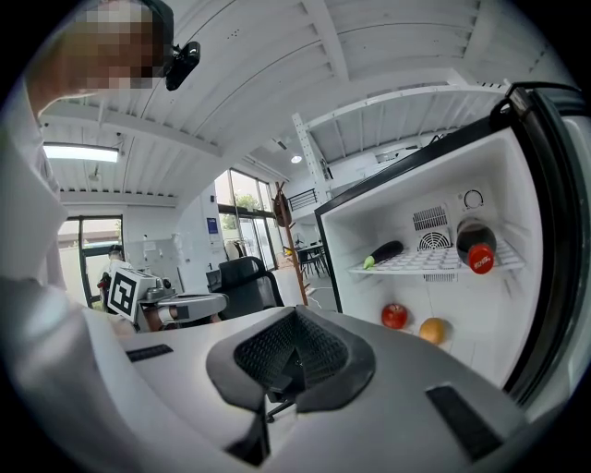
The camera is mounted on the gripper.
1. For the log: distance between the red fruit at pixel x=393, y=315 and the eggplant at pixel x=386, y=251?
0.214 m
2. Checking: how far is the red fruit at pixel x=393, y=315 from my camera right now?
0.346 m
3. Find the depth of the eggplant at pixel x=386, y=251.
0.330 m
